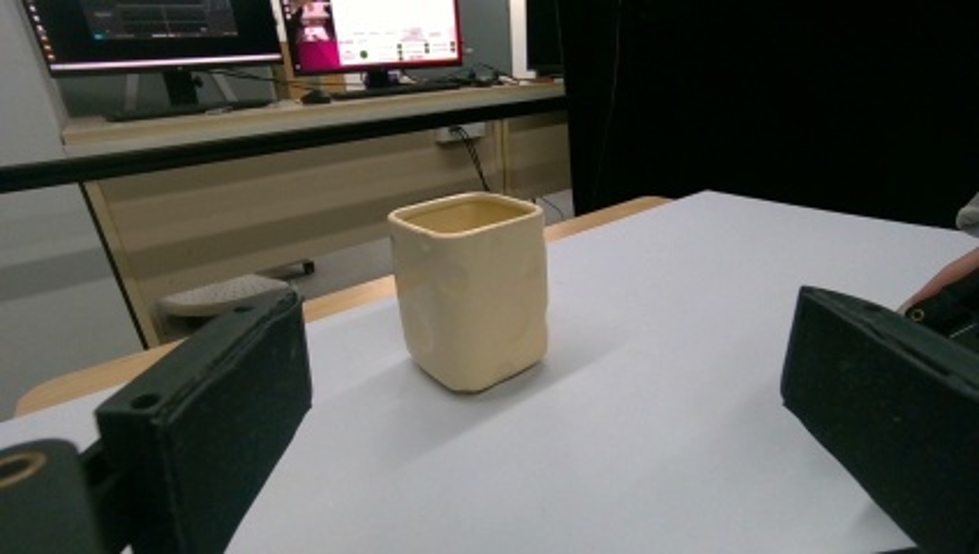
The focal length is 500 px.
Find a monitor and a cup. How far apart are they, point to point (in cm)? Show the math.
Monitor: pixel (372, 38), depth ≈ 173.6 cm
Cup: pixel (467, 236), depth ≈ 27.1 cm
Difference across the image ≈ 89.9 cm
Depth difference = 173.6 - 27.1 = 146.5 cm
Straight-line distance = sqrt(difference across the image^2 + depth difference^2) = sqrt(89.9^2 + 146.5^2) = 171.9 cm
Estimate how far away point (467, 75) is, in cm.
193.1
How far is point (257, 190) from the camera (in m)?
1.36
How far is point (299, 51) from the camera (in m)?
1.66
